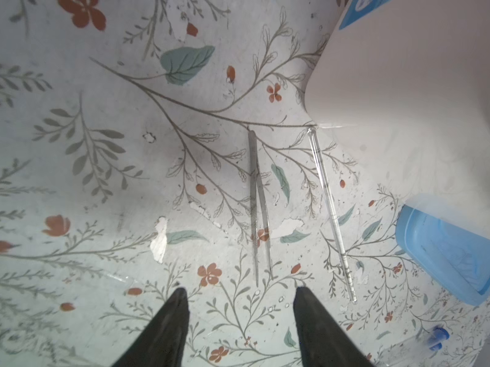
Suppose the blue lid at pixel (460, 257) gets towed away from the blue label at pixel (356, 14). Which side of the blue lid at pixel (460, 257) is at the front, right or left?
right
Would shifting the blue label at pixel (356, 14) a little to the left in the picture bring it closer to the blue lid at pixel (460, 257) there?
no
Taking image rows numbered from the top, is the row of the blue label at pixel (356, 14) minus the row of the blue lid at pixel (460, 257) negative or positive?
negative
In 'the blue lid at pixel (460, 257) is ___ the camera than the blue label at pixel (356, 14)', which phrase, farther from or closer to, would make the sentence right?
farther from
